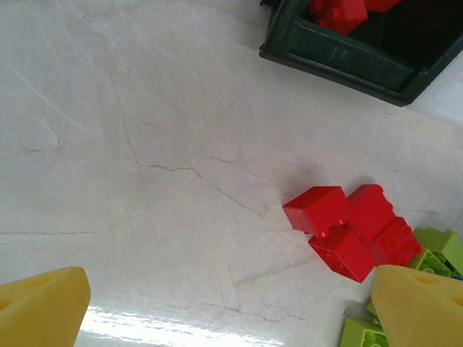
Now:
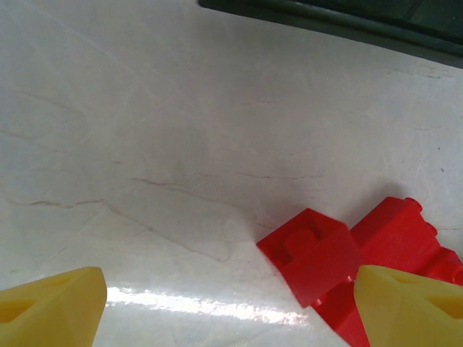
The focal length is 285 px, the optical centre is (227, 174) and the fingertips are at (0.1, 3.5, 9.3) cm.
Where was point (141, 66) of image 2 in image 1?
[222, 90]
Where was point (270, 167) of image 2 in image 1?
[292, 158]
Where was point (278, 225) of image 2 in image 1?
[296, 195]
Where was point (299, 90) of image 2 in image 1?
[310, 113]
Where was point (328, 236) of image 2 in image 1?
[328, 193]
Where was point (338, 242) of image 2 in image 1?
[335, 197]
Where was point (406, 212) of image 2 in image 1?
[374, 191]
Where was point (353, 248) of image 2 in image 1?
[343, 202]
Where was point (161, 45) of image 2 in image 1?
[234, 79]
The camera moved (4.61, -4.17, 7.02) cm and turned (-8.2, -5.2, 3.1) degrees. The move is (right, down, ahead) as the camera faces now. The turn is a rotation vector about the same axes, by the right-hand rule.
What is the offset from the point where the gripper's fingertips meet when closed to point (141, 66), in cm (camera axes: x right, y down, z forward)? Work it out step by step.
Same point in image 1: (222, 90)
Lens distortion: small
Corrected for the turn = (222, 90) rotated by (8.2, 5.2, -3.1) degrees = (242, 43)
Shift in x = 242 - 141 = 101 px
Pixels from centre = 242 - 227 = 15 px
Depth = (focal length * move right - pixels from centre * move ahead) / shift = (285 * 4.61 - 15 * 7.02) / 101 = (1313.85 - 105.3) / 101 = 1208.55 / 101 = 12.0 cm
Right of the camera = (x - centre x) * depth / focal length = (141 - 227) * 12.0 / 285 = -3.6 cm
Down from the camera = (y - centre y) * depth / focal length = (66 - 174) * 12.0 / 285 = -4.5 cm
Offset = (right, down, depth) - fingertips = (-3.6, -4.5, 12.0) - (0.1, 3.5, 9.3) = (-3.7, -8.0, 2.7) cm
Is that point where the fingertips would close? no
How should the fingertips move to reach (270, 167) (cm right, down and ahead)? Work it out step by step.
Same point in image 1: (292, 158)
Lens distortion: small
Corrected for the turn = (292, 158) rotated by (8.2, 5.2, -3.1) degrees = (319, 111)
Shift in y = 111 - 167 = -56 px
Pixels from centre = 111 - 174 = -63 px
Depth = (focal length * move down - pixels from centre * move ahead) / shift = (285 * (-4.17) - (-63) * 7.02) / (-56) = (-1188.45 - (-442.26)) / (-56) = -746.19 / (-56) = 13.3 cm
Right of the camera = (x - centre x) * depth / focal length = (270 - 227) * 13.3 / 285 = 2.0 cm
Down from the camera = (y - centre y) * depth / focal length = (167 - 174) * 13.3 / 285 = -0.3 cm
Offset = (right, down, depth) - fingertips = (2.0, -0.3, 13.3) - (0.1, 3.5, 9.3) = (1.9, -3.8, 4.0) cm
Is that point where the fingertips would close? no
